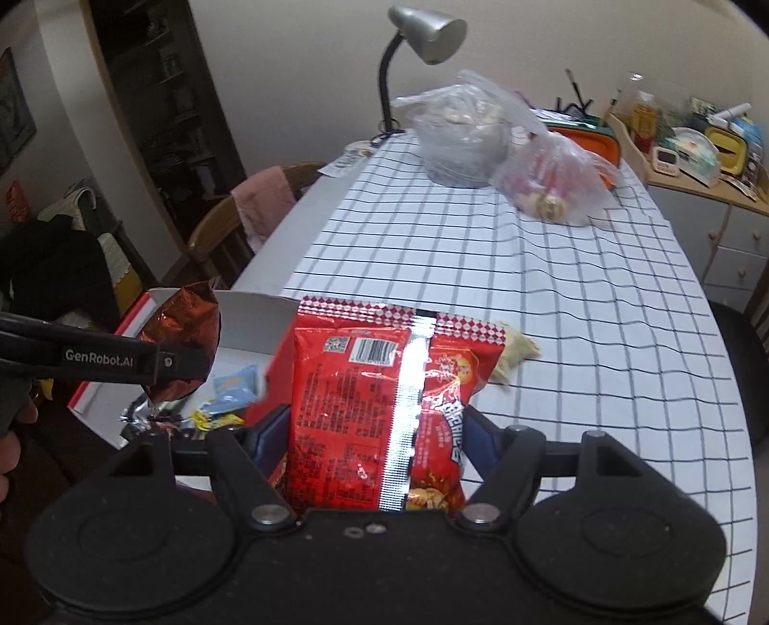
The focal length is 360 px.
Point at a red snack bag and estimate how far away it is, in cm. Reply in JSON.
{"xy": [385, 378], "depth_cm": 12.4}
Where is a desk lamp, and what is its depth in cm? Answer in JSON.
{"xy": [433, 35], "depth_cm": 53.6}
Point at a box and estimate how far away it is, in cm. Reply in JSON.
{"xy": [257, 324], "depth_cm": 41.4}
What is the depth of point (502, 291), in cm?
46.8
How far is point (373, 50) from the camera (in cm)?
80.6
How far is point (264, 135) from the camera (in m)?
1.091
